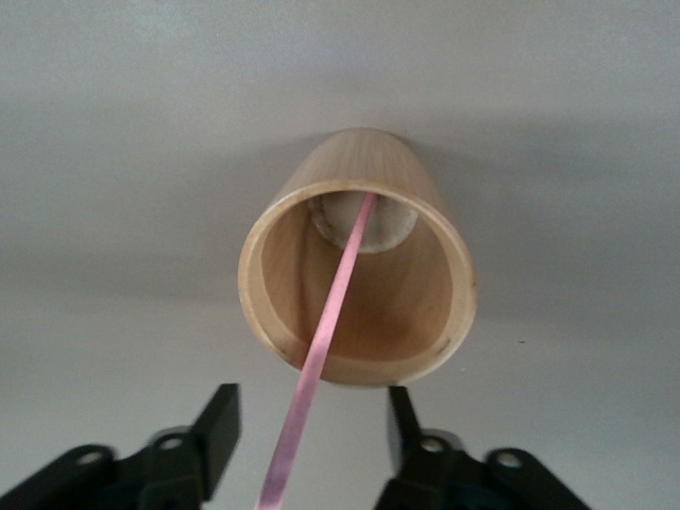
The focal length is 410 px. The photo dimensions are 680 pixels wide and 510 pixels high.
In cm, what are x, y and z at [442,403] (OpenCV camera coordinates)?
(7.9, 11.6, 32.5)

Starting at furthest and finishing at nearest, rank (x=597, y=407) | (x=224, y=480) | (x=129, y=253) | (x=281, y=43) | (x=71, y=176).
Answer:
1. (x=224, y=480)
2. (x=597, y=407)
3. (x=129, y=253)
4. (x=71, y=176)
5. (x=281, y=43)

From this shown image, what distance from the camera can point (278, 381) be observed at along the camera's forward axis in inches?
12.81

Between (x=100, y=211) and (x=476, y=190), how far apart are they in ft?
0.81

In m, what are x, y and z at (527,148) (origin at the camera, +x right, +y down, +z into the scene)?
(0.109, -0.064, 0.241)

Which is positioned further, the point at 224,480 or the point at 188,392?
the point at 224,480

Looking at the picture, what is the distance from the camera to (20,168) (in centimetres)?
26.4

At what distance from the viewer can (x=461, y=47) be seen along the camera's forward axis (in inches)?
8.71

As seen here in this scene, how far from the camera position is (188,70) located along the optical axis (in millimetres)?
234

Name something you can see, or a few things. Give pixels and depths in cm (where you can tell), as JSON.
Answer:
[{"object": "pink chopstick", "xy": [318, 361], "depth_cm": 15.1}, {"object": "tan cup", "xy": [357, 255]}]

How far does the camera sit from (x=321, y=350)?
0.507 ft

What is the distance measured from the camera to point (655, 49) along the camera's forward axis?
0.22 m

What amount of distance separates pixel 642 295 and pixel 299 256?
238mm

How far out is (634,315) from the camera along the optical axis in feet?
0.93

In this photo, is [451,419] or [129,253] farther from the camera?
[451,419]

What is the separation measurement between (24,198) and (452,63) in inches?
11.22

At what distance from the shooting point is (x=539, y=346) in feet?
0.98

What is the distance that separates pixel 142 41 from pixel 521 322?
0.30m
